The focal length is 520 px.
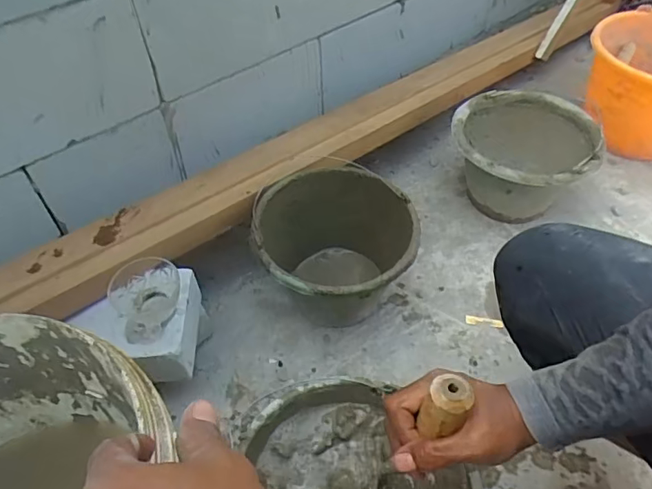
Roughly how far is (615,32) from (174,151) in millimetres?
955

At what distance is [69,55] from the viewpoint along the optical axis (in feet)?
2.599

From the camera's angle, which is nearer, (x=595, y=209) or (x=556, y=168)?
(x=556, y=168)

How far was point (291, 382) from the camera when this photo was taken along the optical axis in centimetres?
79.6

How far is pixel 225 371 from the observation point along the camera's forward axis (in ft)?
2.661

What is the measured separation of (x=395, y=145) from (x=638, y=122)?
1.602ft

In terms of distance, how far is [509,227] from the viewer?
98.5 cm

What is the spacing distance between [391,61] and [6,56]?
0.848m

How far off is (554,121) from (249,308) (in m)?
0.655

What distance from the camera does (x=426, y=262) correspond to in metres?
0.943

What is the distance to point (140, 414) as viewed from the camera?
380 mm

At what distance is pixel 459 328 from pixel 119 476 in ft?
2.304

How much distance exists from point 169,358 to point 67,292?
0.540 feet

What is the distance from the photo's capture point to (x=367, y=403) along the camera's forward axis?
24.24 inches

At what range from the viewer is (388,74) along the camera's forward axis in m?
1.320

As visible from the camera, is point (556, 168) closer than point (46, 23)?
No

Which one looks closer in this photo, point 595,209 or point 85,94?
point 85,94

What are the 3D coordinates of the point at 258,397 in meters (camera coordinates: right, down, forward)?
(-0.101, 0.231, 0.781)

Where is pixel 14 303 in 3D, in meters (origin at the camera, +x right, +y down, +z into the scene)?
(-0.399, 0.076, 0.669)

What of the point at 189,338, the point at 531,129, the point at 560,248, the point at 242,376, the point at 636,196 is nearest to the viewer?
the point at 560,248

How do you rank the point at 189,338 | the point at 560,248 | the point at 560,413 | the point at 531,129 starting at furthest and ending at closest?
1. the point at 531,129
2. the point at 189,338
3. the point at 560,248
4. the point at 560,413

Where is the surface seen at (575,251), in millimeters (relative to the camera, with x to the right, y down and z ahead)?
(264, 7, 541)

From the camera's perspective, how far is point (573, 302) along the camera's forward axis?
1.703 feet
